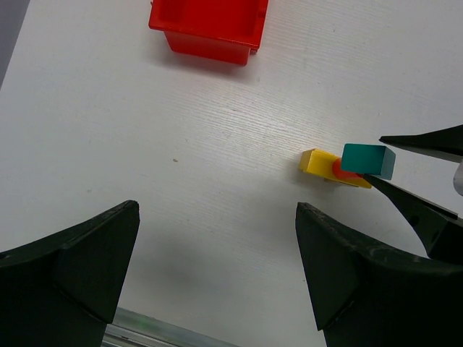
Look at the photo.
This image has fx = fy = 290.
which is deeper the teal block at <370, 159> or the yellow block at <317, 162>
The yellow block.
